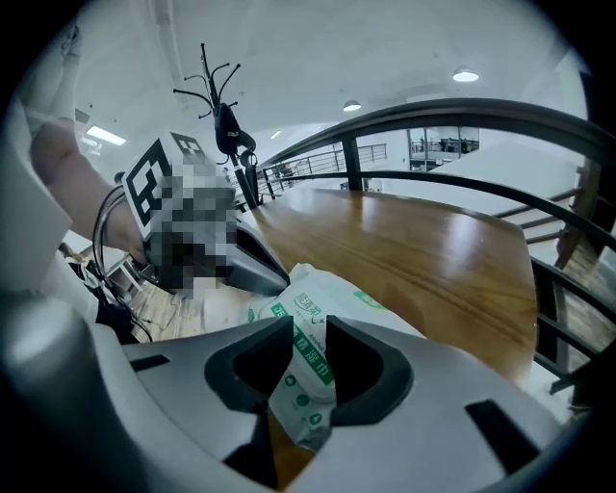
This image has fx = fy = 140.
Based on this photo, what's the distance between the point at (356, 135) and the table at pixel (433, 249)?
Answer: Measured in 3D, the distance from the point at (356, 135) to the table at pixel (433, 249) is 556 mm.
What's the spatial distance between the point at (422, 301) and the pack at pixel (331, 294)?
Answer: Straight-line distance, the point at (422, 301) to the pack at pixel (331, 294): 112 mm.
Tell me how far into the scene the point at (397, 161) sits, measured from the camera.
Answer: The camera depth at the point at (397, 161) is 5551 mm.
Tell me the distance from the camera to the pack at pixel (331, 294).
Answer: The pack at pixel (331, 294) appears at a camera distance of 136 mm.
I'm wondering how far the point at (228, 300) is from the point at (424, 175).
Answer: Between the point at (424, 175) and the point at (228, 300), the distance is 641 mm.
